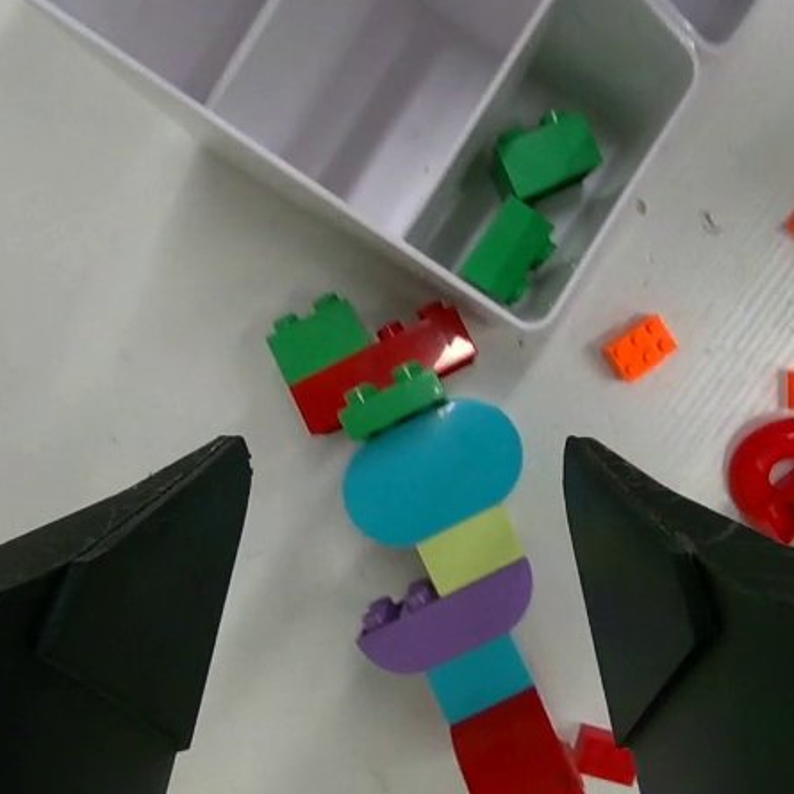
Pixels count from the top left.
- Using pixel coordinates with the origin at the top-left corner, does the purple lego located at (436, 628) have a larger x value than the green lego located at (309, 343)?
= yes
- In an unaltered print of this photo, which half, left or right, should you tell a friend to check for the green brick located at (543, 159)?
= right
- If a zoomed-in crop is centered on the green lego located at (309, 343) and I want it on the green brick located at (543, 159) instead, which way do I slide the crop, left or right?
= right
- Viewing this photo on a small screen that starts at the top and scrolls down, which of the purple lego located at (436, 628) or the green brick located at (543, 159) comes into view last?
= the purple lego
